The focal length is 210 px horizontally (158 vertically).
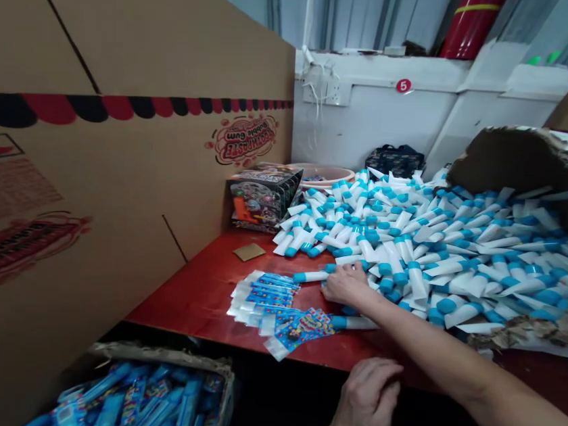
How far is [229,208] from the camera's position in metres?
0.657

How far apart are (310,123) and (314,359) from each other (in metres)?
0.972

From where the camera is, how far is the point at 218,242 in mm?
637

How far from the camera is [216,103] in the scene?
49.5cm

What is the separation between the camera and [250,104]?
0.608 meters

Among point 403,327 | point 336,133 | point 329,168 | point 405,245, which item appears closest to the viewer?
point 403,327

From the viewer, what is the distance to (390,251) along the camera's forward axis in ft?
1.642

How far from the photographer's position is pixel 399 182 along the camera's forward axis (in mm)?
709

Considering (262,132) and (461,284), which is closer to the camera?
(461,284)

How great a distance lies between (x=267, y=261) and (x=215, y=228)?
0.192 meters

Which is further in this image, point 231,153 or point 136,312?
point 231,153

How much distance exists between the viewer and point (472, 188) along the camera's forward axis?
58.4 cm

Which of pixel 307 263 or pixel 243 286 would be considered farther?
pixel 307 263

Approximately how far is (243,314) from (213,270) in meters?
0.169

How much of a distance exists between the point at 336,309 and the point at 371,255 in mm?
181

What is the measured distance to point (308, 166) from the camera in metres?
0.978

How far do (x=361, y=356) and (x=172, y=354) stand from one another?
340 millimetres

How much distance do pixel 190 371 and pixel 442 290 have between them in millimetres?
579

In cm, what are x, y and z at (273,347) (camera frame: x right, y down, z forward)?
(-1.6, 30.5, 35.9)

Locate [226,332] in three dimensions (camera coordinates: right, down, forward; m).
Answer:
(-0.100, 0.283, 0.392)

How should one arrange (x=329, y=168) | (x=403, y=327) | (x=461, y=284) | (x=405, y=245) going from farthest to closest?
1. (x=329, y=168)
2. (x=405, y=245)
3. (x=461, y=284)
4. (x=403, y=327)

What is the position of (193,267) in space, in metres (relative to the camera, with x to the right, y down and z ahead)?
(-0.212, 0.176, 0.556)

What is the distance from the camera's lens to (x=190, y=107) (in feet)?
1.434
